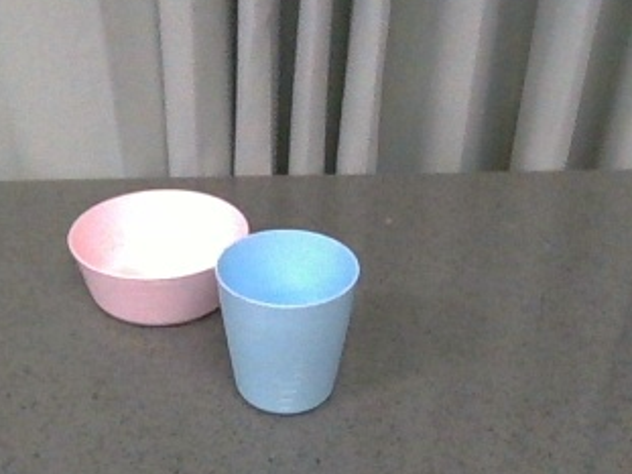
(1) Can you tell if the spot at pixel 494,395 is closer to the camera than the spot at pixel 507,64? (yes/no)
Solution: Yes
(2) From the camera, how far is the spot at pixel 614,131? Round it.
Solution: 0.74 metres
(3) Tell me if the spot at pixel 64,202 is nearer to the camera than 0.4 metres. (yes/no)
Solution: No
